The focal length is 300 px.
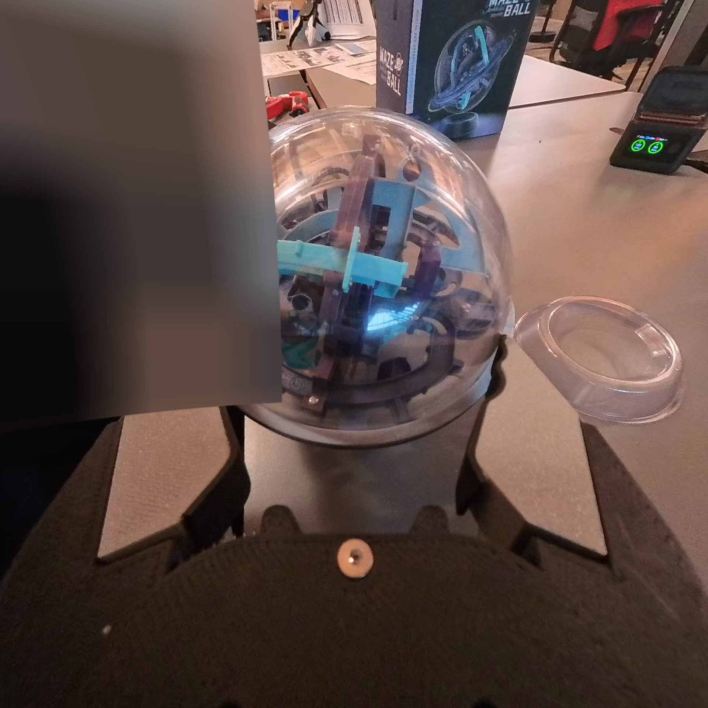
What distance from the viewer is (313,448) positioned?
0.640 feet

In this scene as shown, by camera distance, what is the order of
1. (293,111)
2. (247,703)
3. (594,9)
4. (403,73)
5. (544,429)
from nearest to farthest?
(247,703) < (544,429) < (403,73) < (293,111) < (594,9)

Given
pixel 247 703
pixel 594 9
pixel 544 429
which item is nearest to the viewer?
pixel 247 703

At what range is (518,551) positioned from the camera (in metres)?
0.061

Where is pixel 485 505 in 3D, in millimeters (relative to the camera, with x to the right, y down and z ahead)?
(30, 34, 67)

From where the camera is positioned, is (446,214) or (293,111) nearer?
(446,214)

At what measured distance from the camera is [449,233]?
0.380 ft

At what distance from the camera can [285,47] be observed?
113.9 cm

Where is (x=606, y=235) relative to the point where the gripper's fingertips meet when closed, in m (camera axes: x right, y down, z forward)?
(0.266, -0.111, 0.160)

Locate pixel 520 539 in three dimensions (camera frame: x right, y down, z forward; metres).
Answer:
(0.033, 0.037, 0.059)

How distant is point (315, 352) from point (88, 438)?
217mm

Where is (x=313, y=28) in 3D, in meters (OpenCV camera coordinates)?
(-0.145, -1.169, 1.068)

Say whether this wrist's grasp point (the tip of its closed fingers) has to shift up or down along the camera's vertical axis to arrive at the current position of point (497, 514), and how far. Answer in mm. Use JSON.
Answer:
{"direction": "down", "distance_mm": 49}

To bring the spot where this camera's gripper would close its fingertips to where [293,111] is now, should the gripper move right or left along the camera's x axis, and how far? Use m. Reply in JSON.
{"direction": "left", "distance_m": 0.114}

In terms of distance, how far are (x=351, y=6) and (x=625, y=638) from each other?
1.625 metres

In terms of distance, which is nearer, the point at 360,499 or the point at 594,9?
the point at 360,499

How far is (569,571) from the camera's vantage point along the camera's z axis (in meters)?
0.052

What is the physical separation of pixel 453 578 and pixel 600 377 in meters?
0.205

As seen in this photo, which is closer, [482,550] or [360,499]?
[482,550]

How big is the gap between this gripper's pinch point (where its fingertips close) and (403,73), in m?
0.469

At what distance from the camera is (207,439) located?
0.248ft

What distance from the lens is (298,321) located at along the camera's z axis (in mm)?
110

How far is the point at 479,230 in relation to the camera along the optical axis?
4.70 inches

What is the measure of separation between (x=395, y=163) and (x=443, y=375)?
0.282 ft

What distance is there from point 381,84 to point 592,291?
1.648 feet

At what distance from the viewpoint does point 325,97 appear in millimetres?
682

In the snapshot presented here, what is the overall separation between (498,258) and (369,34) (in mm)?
1492
